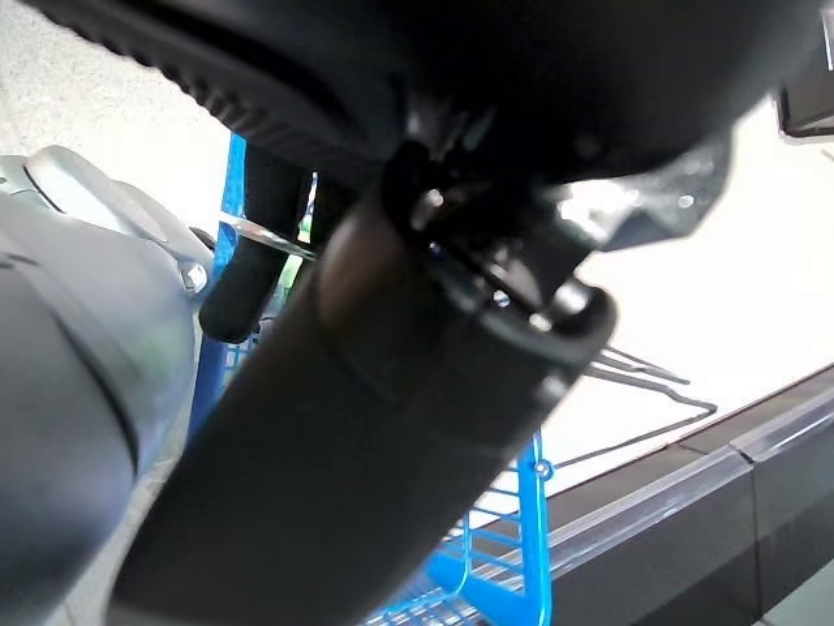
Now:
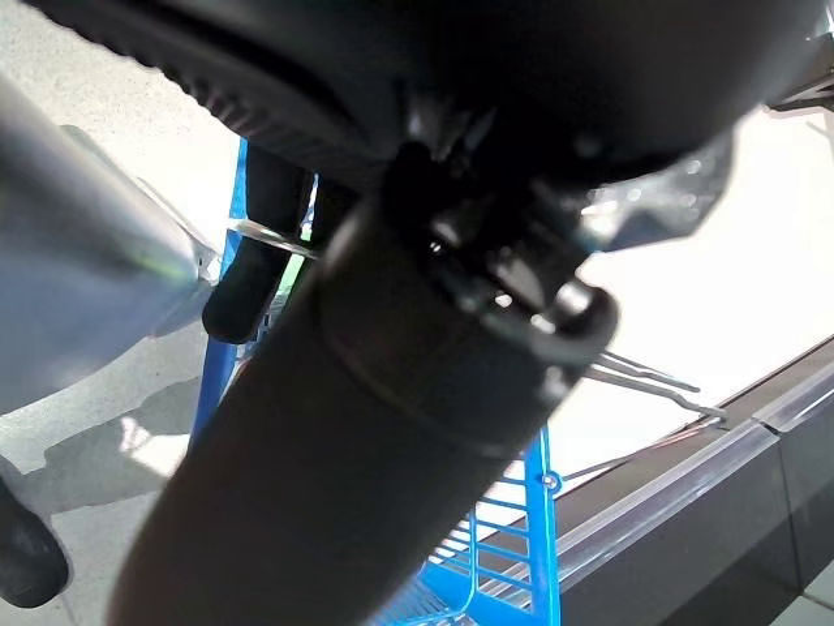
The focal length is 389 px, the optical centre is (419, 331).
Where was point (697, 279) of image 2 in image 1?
[692, 303]
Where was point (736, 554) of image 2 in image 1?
[699, 575]
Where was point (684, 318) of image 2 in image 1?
[675, 341]
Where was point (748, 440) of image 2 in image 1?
[722, 466]
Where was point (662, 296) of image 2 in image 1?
[654, 317]
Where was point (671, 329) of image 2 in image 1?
[660, 350]
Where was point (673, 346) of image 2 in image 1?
[660, 367]
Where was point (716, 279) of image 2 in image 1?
[710, 304]
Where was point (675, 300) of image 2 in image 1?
[667, 322]
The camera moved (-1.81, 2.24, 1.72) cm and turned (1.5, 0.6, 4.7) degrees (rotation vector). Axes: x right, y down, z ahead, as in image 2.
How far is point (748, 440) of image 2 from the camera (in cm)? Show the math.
Match in image 1: (722, 466)
Lens distortion: small
Without the rotation = (722, 466) rotated by (-1.5, -0.6, -4.7) degrees = (728, 451)
Shift in x = 728 − 748 = -20 px
Pixels from centre = 728 − 419 = 309 px
Depth = (focal length × move right − pixels from centre × move ahead) / shift = (389 × (-1.81) − 309 × 1.72) / (-20) = (-704.09 − 531.48) / (-20) = -1235.57 / (-20) = 61.8 cm
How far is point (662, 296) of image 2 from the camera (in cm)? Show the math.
Match in image 1: (654, 317)
Lens distortion: small
Without the rotation = (654, 317) rotated by (-1.5, -0.6, -4.7) degrees = (647, 308)
Shift in x = 647 − 662 = -15 px
Pixels from centre = 647 − 419 = 228 px
Depth = (focal length × move right − pixels from centre × move ahead) / shift = (389 × (-1.81) − 228 × 1.72) / (-15) = (-704.09 − 392.16) / (-15) = -1096.25 / (-15) = 73.1 cm
